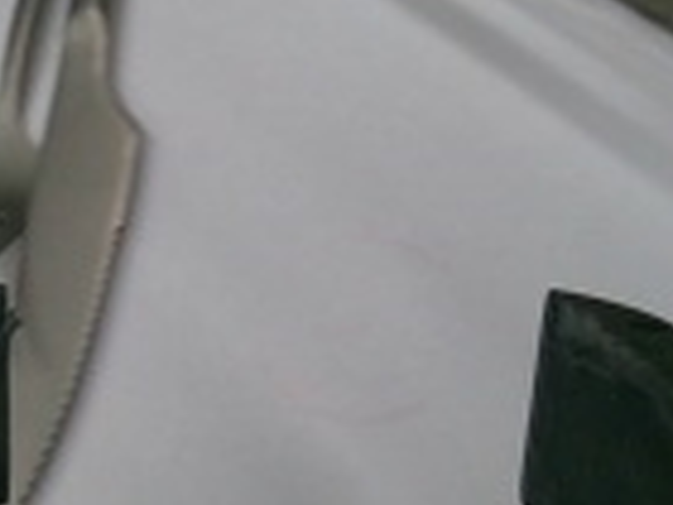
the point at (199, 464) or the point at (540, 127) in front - the point at (199, 464)
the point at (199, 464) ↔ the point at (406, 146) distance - 0.08m
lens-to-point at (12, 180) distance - 0.22m
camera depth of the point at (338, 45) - 0.23m
